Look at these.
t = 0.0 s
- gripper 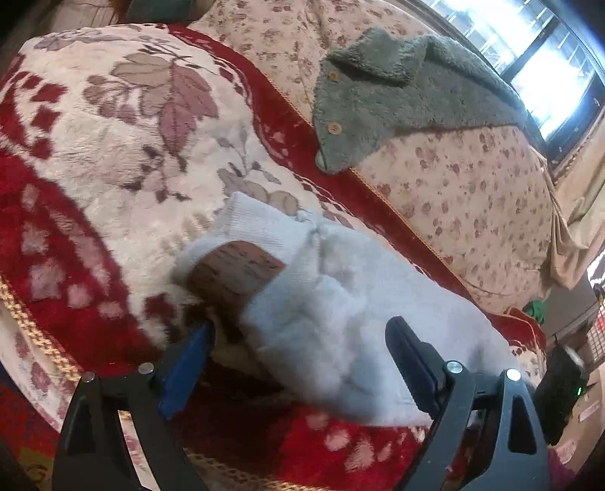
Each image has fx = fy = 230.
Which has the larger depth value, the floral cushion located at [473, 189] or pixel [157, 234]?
The floral cushion located at [473, 189].
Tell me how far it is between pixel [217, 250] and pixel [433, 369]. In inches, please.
Approx. 5.3 inches.
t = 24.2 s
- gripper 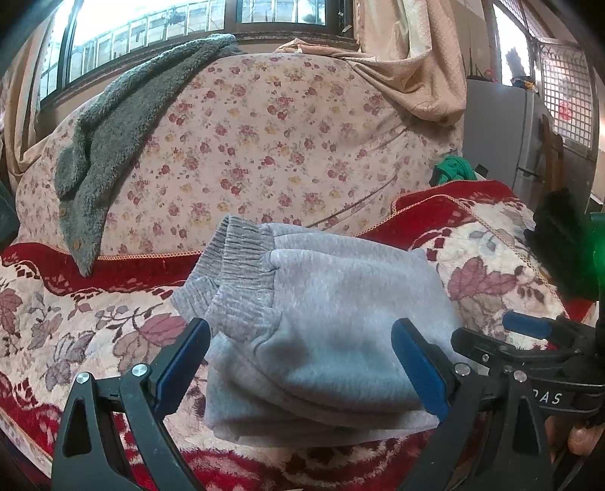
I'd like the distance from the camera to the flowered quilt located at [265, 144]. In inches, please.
Approx. 19.9 inches.
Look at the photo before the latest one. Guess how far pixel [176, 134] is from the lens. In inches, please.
Approx. 7.4 inches.
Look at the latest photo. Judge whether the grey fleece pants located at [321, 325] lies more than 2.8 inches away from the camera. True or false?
True.
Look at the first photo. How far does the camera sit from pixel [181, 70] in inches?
Approx. 7.3 inches.
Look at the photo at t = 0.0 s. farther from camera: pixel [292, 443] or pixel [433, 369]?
Pixel [292, 443].
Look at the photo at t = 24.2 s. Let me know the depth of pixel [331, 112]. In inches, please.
Approx. 20.3 inches.
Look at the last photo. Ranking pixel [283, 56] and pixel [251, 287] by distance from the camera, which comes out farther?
Pixel [283, 56].
